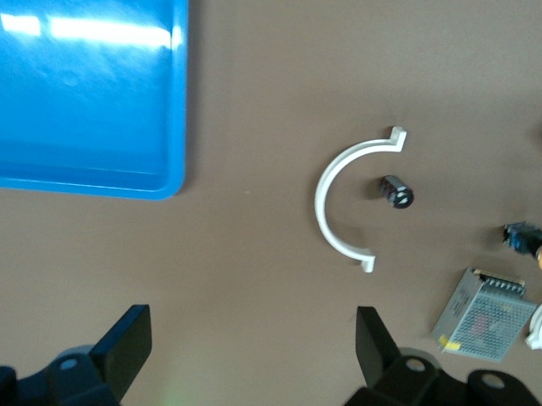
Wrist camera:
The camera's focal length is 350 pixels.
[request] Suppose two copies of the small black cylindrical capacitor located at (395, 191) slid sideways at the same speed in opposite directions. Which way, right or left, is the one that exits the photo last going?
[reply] left
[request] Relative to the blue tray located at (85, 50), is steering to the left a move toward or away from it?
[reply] toward
